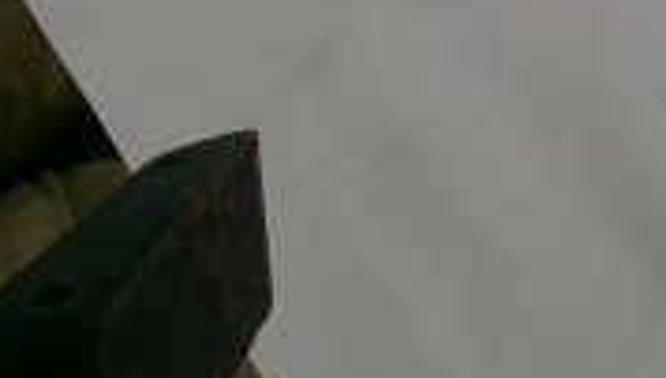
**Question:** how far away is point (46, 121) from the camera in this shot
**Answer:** It's 50 cm away.

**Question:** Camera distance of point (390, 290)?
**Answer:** Roughly 22 cm.

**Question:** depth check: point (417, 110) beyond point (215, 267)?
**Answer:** Yes.

